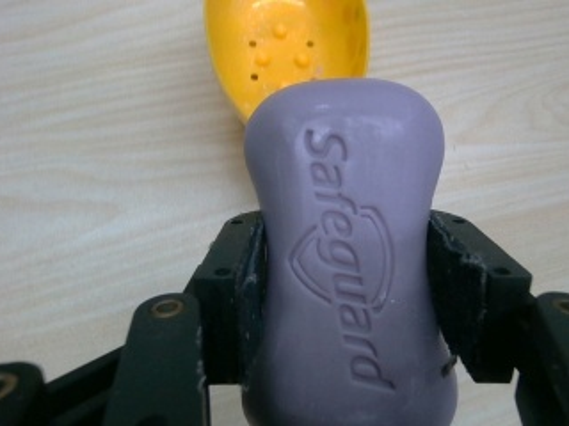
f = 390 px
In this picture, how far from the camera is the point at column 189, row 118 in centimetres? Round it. Roughly 22 centimeters
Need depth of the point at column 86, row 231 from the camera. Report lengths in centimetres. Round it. Roughly 20 centimeters
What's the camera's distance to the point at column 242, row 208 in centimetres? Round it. Roughly 21 centimeters
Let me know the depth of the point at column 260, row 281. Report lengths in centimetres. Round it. Roughly 9 centimeters
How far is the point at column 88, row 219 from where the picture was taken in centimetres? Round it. Roughly 20 centimeters
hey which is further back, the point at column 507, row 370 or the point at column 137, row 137 The point at column 137, row 137
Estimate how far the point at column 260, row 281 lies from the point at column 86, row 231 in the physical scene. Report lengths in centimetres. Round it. Roughly 15 centimeters
